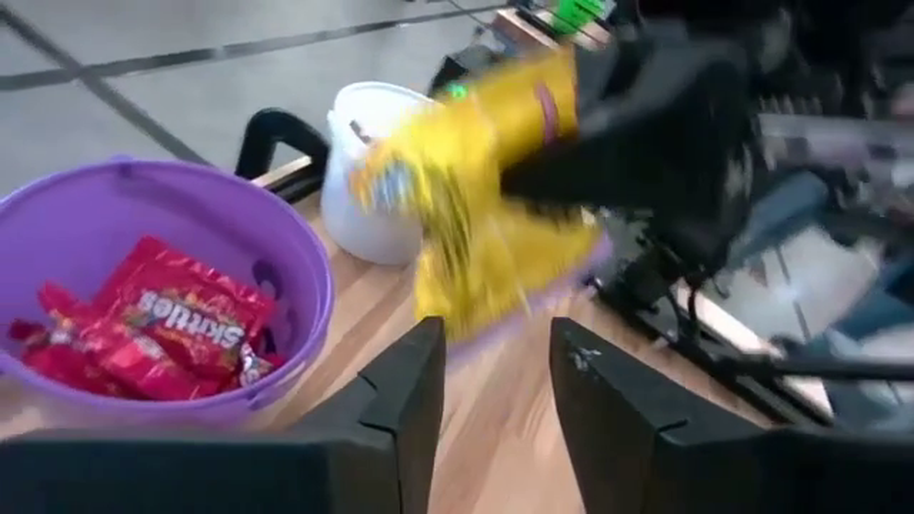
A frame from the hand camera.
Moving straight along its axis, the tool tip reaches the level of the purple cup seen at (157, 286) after 5.5 in.
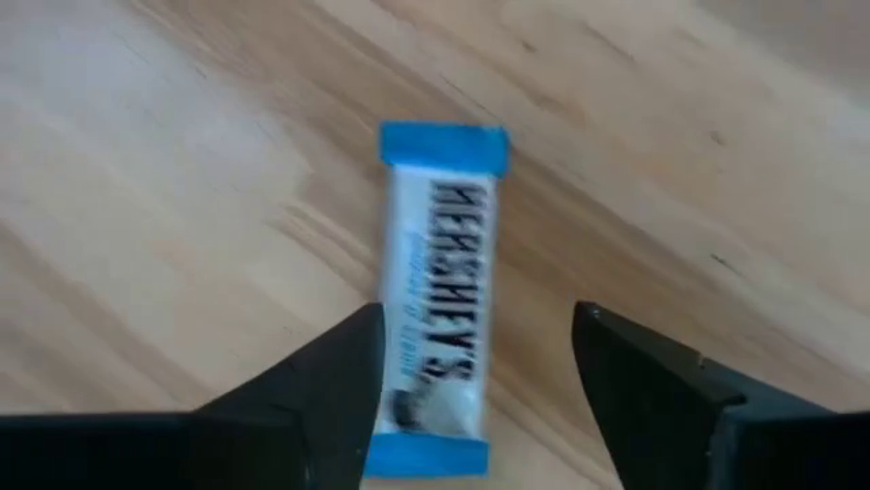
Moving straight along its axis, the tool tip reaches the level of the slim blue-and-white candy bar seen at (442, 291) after 0.4 in.
